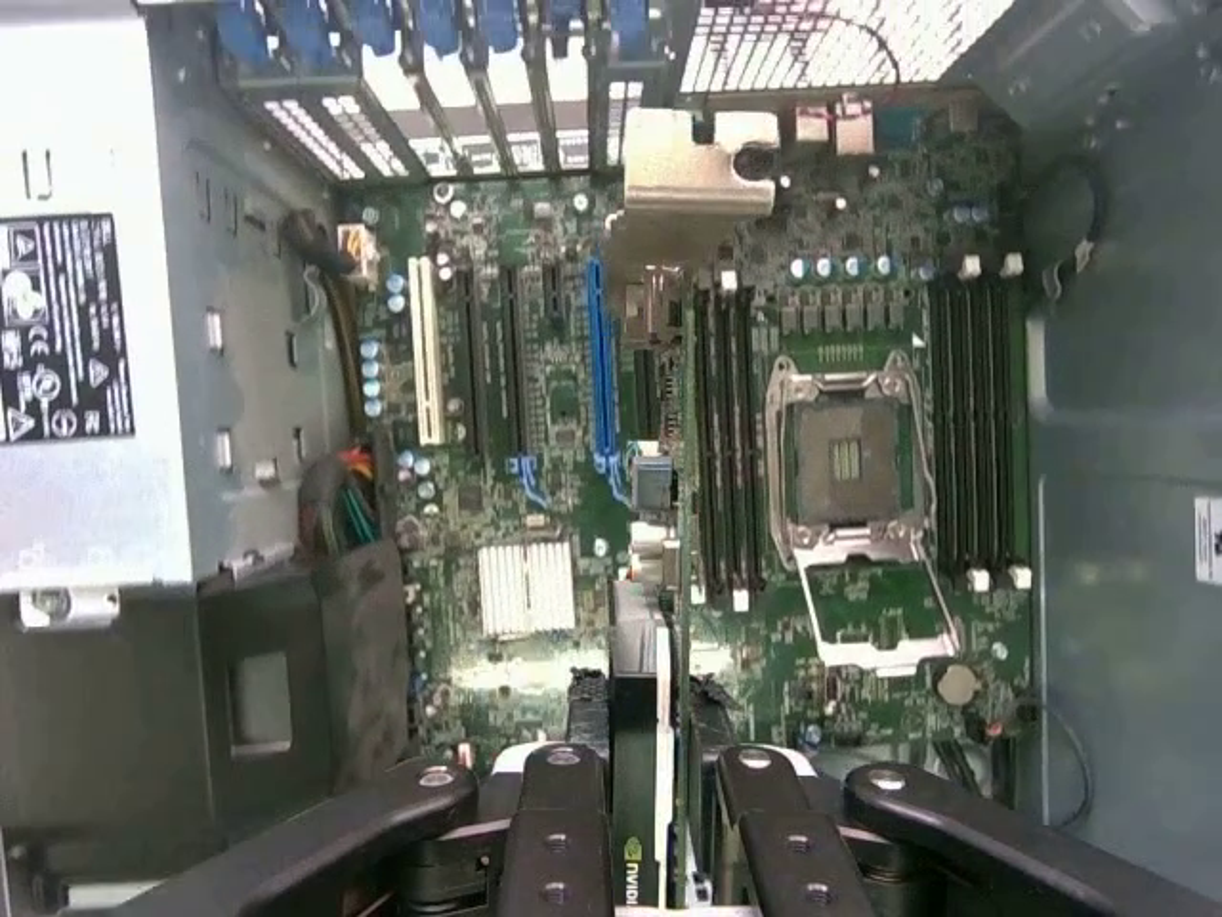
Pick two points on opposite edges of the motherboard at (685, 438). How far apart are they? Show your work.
Physical span ≈ 30.9 cm
Edge pixels: (385, 454), (1024, 421)
Span in the image = sqrt((1024 - 385)^2 + (454 - 421)^2) = 640 px
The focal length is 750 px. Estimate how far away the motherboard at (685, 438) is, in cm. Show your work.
Depth = focal length * physical span / span in the image = 750 * 30.9 / 640 = 36.2 cm
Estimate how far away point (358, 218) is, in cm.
35.6
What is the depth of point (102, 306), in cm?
21.3
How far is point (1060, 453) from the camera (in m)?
0.34
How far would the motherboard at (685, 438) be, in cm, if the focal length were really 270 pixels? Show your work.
Depth = focal length * physical span / span in the image = 270 * 30.9 / 640 = 13.0 cm
